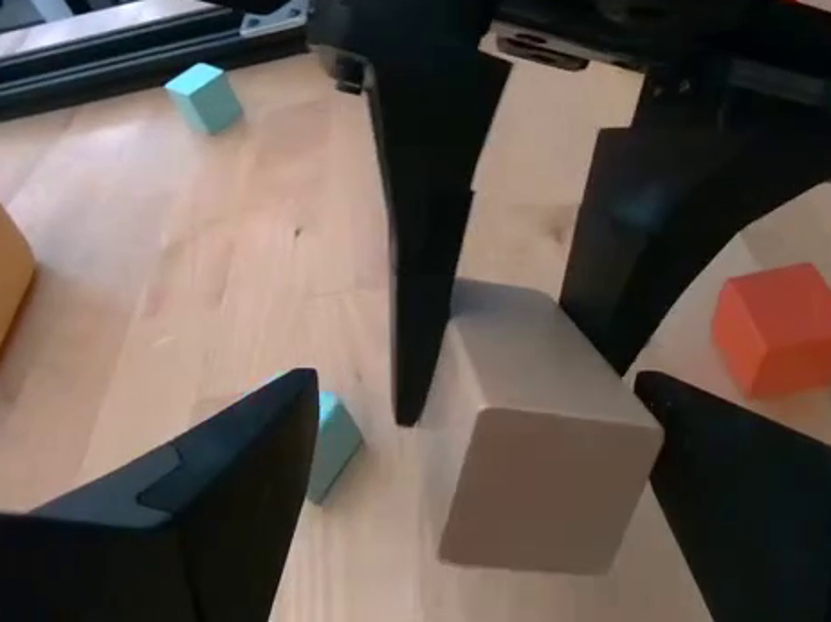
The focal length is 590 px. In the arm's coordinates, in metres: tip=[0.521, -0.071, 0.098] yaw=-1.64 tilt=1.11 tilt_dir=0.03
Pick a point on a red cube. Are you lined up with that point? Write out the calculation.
Red cube: pixel (781, 329)
Where the gripper would land if it went straight down: (479, 405)
Gap right in the picture ≈ 0.089 m
Gap up in the picture ≈ 0.056 m
Picture right, in the arm's axes = (cos(yaw), sin(yaw)) = (cos(-1.64), sin(-1.64)) = (-0.069, -0.998)
Picture up, in the arm's axes = (-sin(yaw), cos(yaw)) = (0.998, -0.069)
Move = gap right · picture right + gap up · picture up = 0.089 · (-0.069, -0.998) + 0.056 · (0.998, -0.069) = (0.050, -0.093) m
New position = tip + move = (0.521, -0.071) + (0.050, -0.093) = (0.571, -0.164) m
Distance to move = √(0.050² + (-0.093)²) = 0.106 m
Lined up (within 0.02 m)? 0.106 ≥ 0.02, so no
